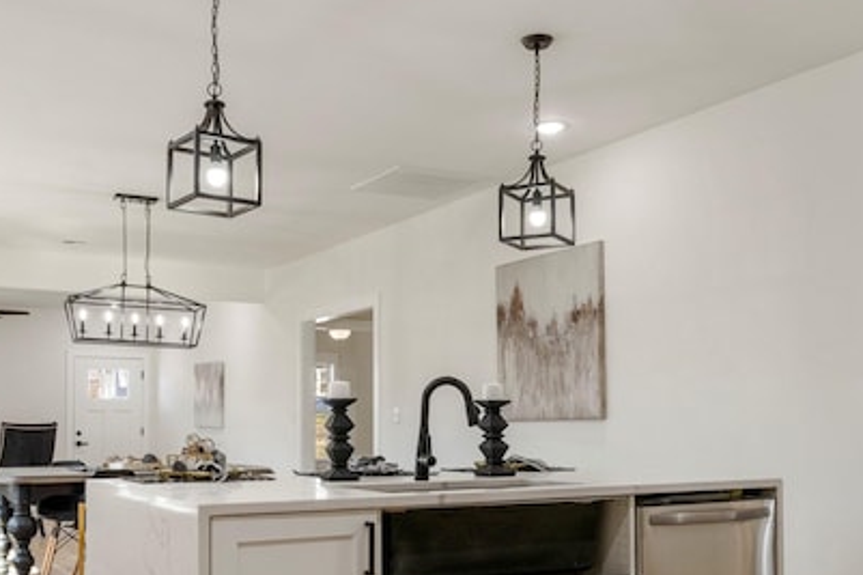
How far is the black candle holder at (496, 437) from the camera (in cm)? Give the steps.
Endpoints: (493, 398), (495, 476)
True size: about 26.1 cm
Size in the image = sqrt((495 - 493)^2 + (476 - 398)^2) = 78 px
Focal length: about 960 px
Depth = focal length * true size / size in the image = 960 * 26.1 / 78 = 321.2 cm
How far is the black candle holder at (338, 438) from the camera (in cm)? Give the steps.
Endpoints: (340, 396), (340, 480)
True size: about 25.7 cm
Size in the image = 480 - 396 = 84 px
Depth = focal length * true size / size in the image = 960 * 25.7 / 84 = 293.7 cm
